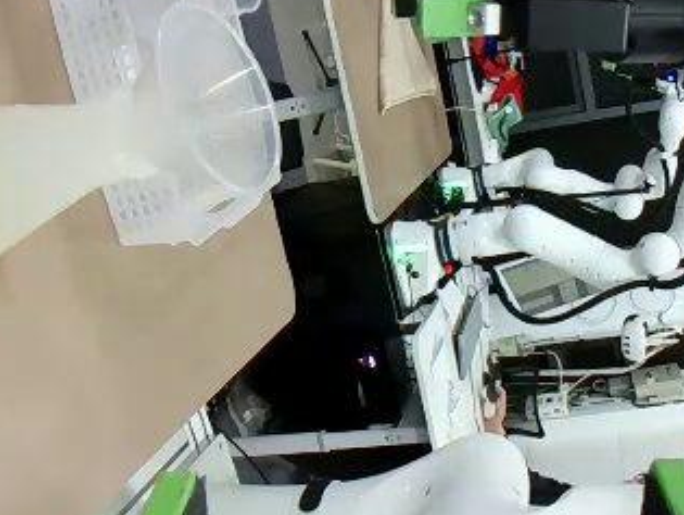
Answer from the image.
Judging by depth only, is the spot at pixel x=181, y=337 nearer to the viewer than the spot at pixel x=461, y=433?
yes
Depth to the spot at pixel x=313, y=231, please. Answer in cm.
208 cm
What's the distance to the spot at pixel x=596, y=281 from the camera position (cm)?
178 cm
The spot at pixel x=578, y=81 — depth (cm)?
457 cm
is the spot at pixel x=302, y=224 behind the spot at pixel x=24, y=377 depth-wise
yes
